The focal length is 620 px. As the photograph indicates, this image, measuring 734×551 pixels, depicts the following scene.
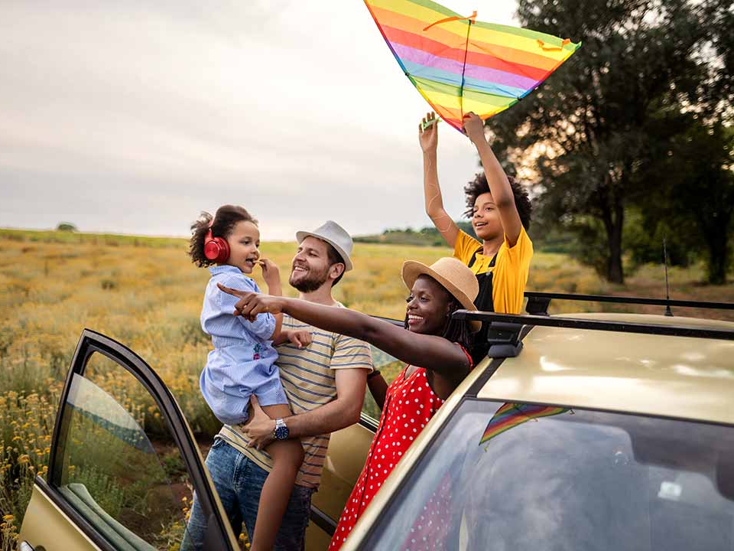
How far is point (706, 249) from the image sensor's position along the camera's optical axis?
28.9 metres

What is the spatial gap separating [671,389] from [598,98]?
23475 mm

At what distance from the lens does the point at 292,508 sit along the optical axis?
2526 millimetres

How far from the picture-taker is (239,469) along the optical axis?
2479 millimetres

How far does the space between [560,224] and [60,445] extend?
77.7 ft

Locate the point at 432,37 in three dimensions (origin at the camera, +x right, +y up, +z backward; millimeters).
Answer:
(334, 1212, -3169)

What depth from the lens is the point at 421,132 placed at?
3615mm

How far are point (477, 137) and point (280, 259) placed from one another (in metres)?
25.0

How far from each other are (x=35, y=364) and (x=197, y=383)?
1.80 metres

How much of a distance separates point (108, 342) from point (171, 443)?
4.29m

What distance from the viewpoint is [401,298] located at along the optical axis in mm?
19614

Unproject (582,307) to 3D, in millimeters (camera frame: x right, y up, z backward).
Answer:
(6810, -1005, -19666)

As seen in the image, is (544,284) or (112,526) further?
(544,284)

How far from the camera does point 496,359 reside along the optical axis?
6.27 feet

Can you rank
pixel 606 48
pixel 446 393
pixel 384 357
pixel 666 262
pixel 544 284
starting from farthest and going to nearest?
1. pixel 544 284
2. pixel 606 48
3. pixel 384 357
4. pixel 666 262
5. pixel 446 393

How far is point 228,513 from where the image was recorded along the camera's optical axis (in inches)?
99.5

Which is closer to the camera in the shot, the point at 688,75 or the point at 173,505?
the point at 173,505

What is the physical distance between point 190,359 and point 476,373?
6.93 metres

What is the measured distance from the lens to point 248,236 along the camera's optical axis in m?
2.83

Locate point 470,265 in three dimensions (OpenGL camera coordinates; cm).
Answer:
(59, 6, -355)

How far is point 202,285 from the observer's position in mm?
20464

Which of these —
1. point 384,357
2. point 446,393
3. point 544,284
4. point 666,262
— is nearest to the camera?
point 446,393

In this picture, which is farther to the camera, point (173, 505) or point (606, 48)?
point (606, 48)
